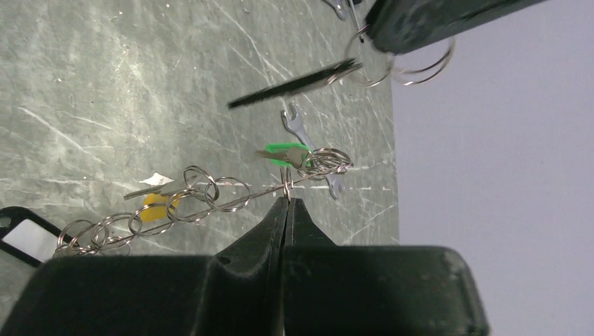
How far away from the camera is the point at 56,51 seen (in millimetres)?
188

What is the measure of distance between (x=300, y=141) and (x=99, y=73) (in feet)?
0.786

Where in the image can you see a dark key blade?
[294, 84]

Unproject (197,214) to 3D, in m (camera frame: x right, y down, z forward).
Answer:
(-0.091, 0.042, 0.263)

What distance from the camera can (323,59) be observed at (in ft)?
1.546

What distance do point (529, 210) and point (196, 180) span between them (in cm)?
61.5

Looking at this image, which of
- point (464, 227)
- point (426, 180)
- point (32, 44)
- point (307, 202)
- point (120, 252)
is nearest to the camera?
point (32, 44)

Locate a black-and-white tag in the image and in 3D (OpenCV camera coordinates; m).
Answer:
[24, 239], at (-0.156, 0.041, 0.169)

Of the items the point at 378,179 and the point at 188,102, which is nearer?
the point at 188,102

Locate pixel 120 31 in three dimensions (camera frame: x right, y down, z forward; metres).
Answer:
(-0.134, -0.099, 0.221)

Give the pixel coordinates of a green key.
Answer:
(284, 153)

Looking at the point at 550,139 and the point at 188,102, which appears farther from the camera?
the point at 550,139

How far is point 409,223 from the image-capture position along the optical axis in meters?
0.703

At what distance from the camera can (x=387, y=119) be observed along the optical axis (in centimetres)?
69.5

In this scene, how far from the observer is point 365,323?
29mm

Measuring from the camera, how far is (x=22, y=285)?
0.167 meters

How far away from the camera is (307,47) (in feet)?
1.424

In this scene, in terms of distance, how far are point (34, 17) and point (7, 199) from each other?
0.108 m

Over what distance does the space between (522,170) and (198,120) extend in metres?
0.611

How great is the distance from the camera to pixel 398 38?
88mm

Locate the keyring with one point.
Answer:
(211,197)
